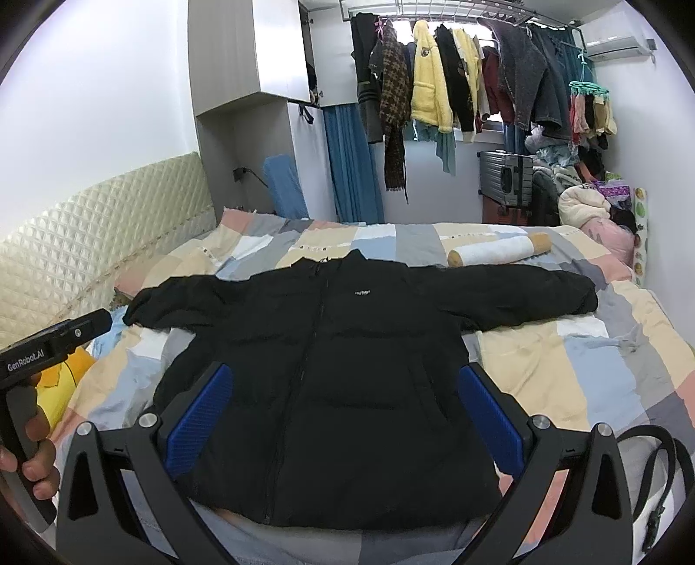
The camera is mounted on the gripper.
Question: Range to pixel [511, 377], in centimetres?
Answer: 38.6 centimetres

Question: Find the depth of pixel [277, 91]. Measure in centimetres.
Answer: 122.7 centimetres

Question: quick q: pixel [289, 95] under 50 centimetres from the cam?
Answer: nope

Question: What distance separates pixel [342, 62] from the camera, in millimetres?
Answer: 1698 millimetres

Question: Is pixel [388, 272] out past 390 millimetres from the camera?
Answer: yep

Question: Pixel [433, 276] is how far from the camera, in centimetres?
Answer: 62.5 centimetres

